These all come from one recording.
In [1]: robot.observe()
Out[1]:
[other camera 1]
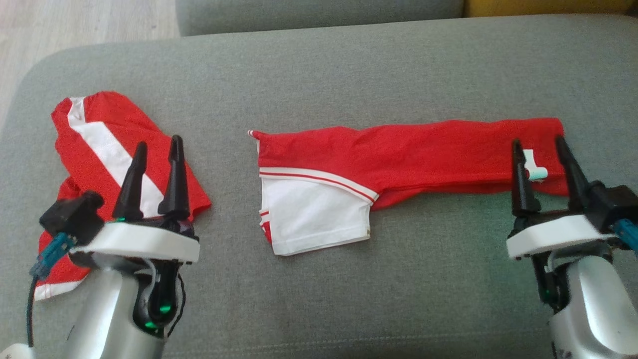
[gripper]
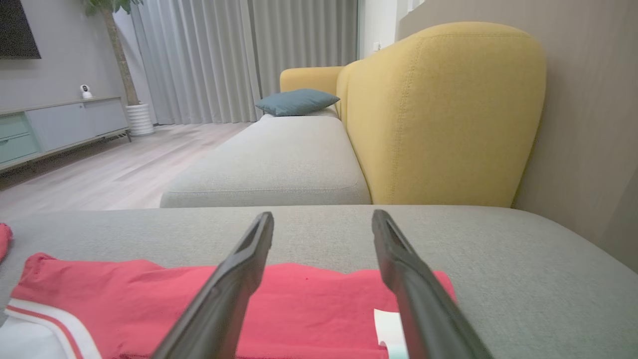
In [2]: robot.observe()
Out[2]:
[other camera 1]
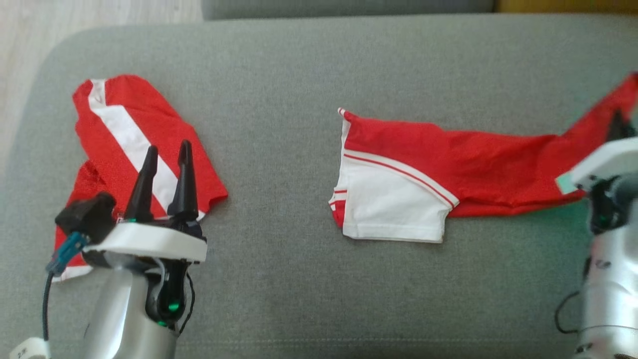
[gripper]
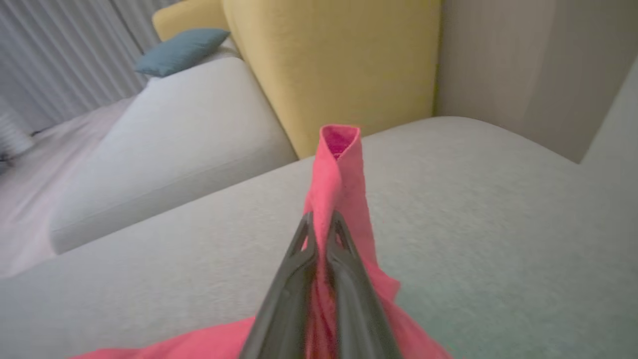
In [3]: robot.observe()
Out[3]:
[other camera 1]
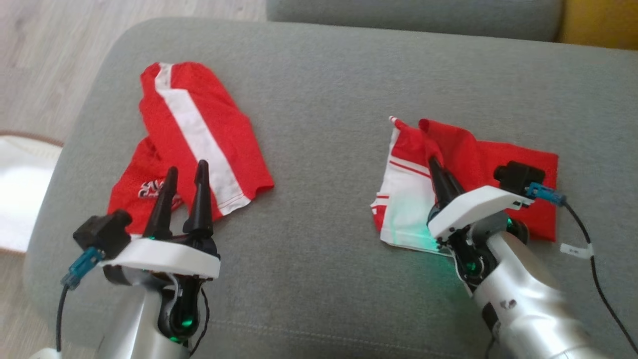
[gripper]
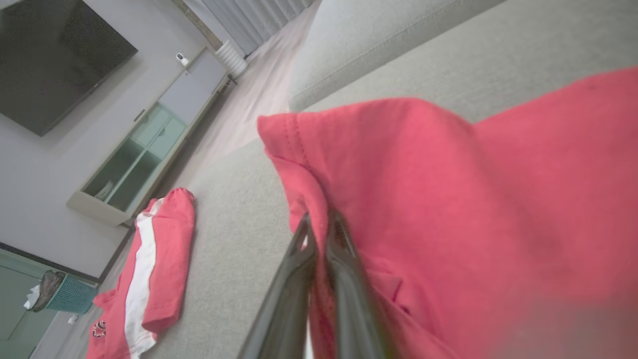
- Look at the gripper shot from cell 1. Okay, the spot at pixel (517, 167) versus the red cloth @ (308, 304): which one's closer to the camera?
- the red cloth @ (308, 304)
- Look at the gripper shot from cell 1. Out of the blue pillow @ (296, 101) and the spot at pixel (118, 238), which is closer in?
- the spot at pixel (118, 238)
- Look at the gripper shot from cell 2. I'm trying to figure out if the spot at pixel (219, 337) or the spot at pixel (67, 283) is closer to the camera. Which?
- the spot at pixel (219, 337)
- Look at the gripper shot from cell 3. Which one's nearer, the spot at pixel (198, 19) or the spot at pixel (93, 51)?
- the spot at pixel (93, 51)
